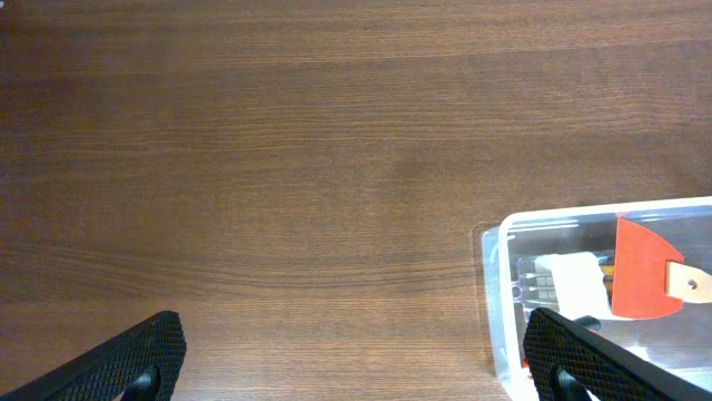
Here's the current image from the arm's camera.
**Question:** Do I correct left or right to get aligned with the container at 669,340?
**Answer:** Right.

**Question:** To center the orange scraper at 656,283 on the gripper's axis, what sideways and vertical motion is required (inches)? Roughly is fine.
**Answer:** Shift 12 in to the right and 6 in down.

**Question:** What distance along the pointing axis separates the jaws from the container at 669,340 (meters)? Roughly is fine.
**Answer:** That'd be 0.20 m.

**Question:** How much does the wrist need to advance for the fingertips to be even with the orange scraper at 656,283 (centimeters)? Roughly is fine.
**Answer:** I'd say 21 cm.

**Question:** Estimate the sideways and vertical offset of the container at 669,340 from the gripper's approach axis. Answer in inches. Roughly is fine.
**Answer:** Aligning the claw with the container at 669,340 in the end effector's frame takes 13 in to the right and 9 in down.

